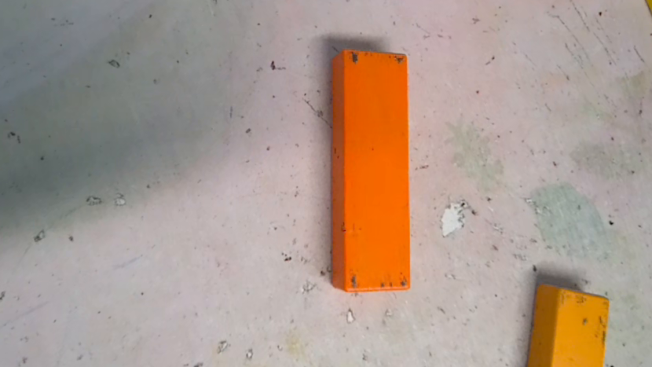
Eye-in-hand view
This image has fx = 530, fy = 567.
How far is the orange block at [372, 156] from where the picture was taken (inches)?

8 in

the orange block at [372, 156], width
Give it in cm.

3 cm

